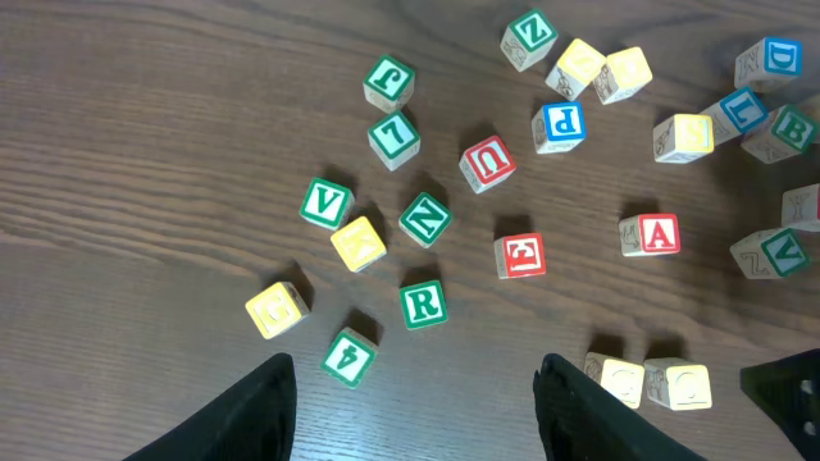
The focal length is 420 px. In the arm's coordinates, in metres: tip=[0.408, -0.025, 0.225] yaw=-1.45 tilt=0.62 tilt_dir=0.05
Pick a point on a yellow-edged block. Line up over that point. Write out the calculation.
Yellow-edged block: at (356, 242)
Where the gripper would land: (397, 322)
Gap right in the image ≈ -0.030 m
Gap up in the image ≈ 0.058 m
Image right, in the arm's axes = (cos(yaw), sin(yaw)) = (cos(-1.45), sin(-1.45)) = (0.121, -0.993)
Image up, in the arm's axes = (-sin(yaw), cos(yaw)) = (0.993, 0.121)
Move = gap right × image right + gap up × image up = -0.030 × (0.121, -0.993) + 0.058 × (0.993, 0.121) = (0.054, 0.037) m
New position = tip + move = (0.408, -0.025) + (0.054, 0.037) = (0.462, 0.012) m
Length of the move = √(0.054² + 0.037²) = 0.065 m
Lined up to begin with (within 0.02 m)? 0.065 ≥ 0.02, so no
